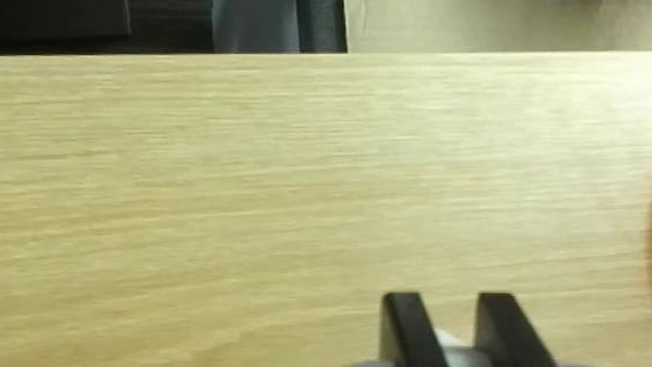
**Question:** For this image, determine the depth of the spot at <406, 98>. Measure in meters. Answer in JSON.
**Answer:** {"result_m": 0.374}

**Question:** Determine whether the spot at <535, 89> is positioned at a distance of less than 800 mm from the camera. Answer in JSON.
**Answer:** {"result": true}

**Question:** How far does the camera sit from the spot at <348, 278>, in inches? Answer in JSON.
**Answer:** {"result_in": 13.9}

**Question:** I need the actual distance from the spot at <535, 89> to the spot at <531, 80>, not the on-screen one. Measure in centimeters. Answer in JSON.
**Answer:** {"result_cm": 0.5}

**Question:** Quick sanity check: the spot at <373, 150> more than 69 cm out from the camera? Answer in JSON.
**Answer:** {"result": false}

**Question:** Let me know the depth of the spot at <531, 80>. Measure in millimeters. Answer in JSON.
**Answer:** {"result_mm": 390}

